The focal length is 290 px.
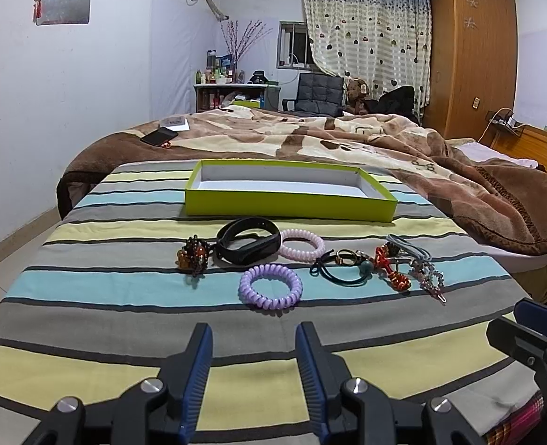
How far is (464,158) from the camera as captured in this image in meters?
1.197

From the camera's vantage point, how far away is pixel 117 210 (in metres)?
0.349

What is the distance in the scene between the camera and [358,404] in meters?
0.065

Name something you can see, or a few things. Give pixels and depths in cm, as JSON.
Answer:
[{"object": "green tray", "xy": [289, 206], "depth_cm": 35.5}, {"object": "purple coil", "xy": [271, 284], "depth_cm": 24.1}]

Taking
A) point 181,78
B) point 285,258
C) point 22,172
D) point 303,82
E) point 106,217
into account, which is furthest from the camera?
point 303,82

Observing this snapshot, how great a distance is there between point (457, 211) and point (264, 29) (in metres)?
2.789

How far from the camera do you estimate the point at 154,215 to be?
342 mm

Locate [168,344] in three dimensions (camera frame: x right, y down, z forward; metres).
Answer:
(-0.071, 0.081, 0.173)

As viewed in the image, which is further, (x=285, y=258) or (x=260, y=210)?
(x=260, y=210)

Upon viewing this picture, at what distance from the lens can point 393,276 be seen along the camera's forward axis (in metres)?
0.258

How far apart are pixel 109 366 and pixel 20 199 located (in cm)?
153.9

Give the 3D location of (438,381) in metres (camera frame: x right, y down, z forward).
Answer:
(0.119, 0.106, 0.155)

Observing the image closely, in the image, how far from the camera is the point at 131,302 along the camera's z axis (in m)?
0.205

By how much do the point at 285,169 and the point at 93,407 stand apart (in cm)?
45.8

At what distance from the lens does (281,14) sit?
2427 millimetres

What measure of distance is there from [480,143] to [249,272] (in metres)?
2.179

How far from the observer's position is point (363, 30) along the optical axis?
2.253 m

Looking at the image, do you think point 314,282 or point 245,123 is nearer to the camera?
point 314,282
